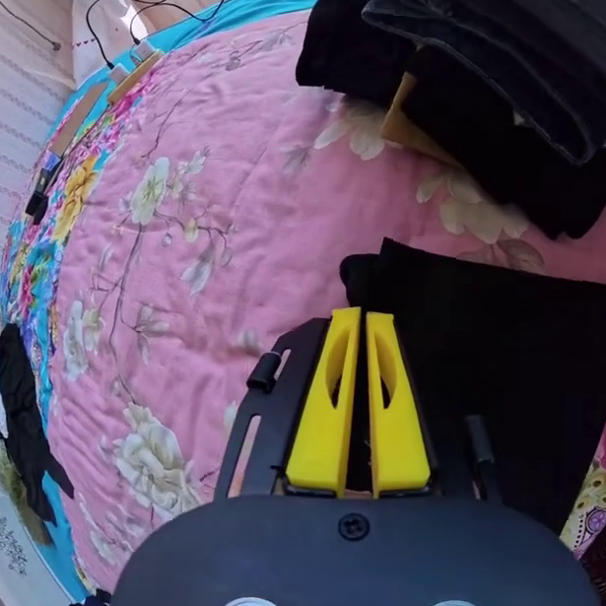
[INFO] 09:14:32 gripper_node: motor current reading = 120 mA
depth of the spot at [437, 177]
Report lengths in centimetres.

22.5 centimeters

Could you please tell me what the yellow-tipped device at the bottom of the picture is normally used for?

Gripping and picking up objects

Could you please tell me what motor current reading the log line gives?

The log line gives a motor current reading of 120 mA.

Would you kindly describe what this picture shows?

A gripper with yellow fingers is held over a pink floral bedcover, with dark folded clothes on the right and some cables near the top left.

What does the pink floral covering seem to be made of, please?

It seems to be made of soft fabric.

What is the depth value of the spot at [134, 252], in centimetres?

37.1 centimeters

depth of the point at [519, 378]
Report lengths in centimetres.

17.9 centimeters

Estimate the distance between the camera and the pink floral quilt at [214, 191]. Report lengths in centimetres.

32.9 centimeters

